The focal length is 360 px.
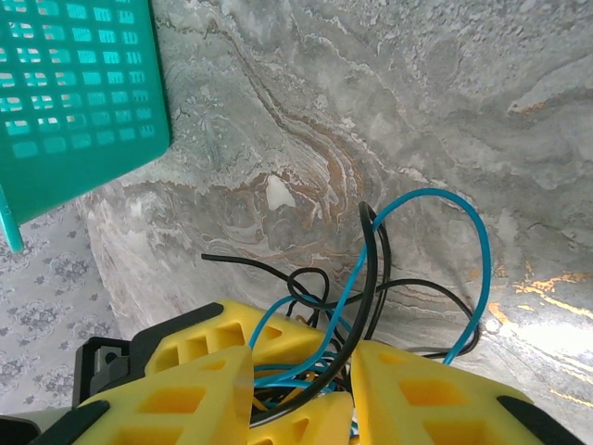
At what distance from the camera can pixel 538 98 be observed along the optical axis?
9.0cm

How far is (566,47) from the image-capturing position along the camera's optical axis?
8.4 cm

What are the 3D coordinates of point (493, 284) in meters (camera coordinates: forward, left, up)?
(0.112, -0.061, -0.019)

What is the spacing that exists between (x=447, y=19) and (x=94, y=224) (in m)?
0.538

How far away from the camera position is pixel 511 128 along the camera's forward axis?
97 millimetres

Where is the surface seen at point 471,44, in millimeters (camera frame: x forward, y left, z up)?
(98, -47, 49)

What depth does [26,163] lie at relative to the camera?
17.3cm

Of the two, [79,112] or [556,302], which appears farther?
[79,112]

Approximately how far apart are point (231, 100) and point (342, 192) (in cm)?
8.3

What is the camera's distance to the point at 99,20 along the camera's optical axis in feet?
0.632

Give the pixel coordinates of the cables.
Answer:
[373,260]

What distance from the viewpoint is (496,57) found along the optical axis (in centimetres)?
9.5

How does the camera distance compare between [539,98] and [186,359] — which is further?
[186,359]

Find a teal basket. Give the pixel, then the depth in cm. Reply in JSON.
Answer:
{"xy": [75, 94], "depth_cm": 18.9}

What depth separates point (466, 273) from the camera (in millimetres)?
118

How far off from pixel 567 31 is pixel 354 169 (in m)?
0.074

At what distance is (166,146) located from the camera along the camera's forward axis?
0.246 meters

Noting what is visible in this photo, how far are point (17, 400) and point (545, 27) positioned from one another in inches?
29.45

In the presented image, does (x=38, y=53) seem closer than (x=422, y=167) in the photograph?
No
